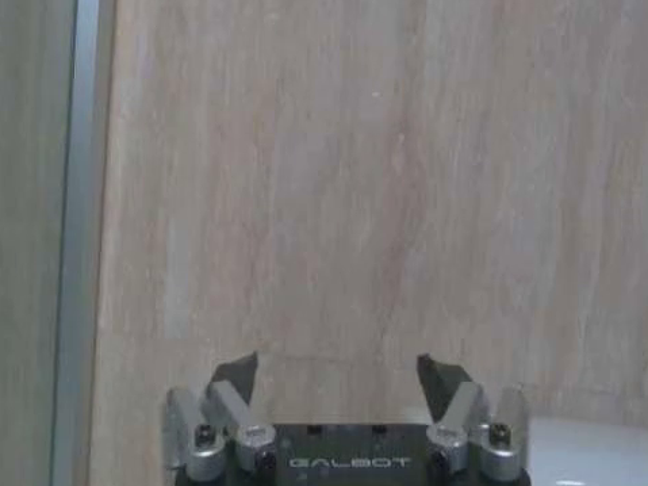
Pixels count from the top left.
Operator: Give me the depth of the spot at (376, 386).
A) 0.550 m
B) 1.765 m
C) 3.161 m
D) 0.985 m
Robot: A
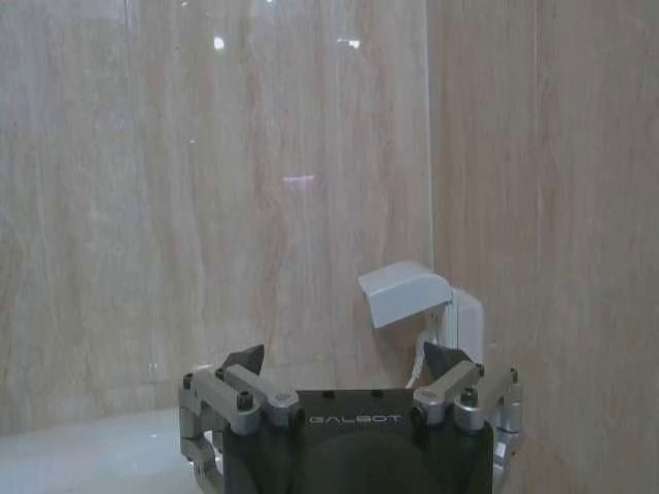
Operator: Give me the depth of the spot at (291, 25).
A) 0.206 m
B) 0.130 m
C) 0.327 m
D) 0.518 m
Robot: D
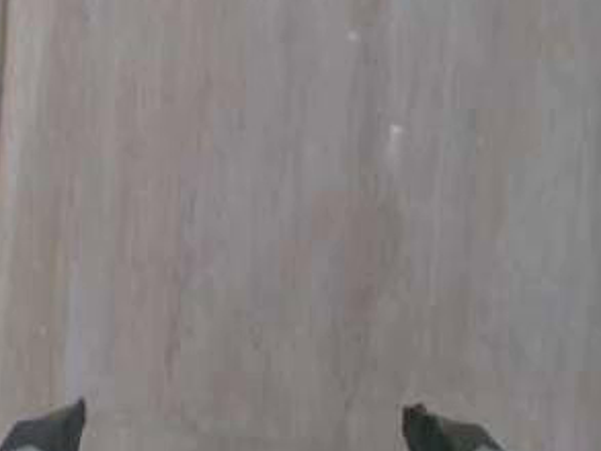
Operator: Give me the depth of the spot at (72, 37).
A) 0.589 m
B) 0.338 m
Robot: A
